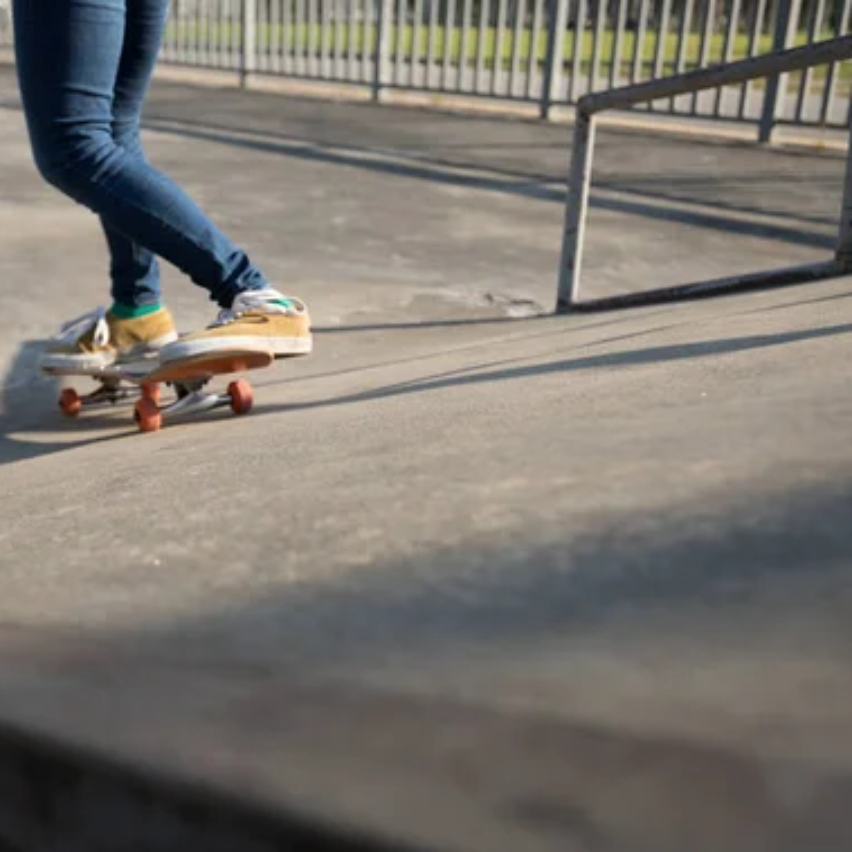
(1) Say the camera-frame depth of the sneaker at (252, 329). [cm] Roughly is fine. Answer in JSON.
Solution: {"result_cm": 277}
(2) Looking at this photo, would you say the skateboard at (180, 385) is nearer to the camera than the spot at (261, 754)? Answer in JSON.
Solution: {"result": false}
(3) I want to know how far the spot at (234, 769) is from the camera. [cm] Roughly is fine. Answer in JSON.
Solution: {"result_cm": 152}
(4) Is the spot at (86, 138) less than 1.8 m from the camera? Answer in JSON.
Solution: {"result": false}
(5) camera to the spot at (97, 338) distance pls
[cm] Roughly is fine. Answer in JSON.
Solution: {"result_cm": 304}
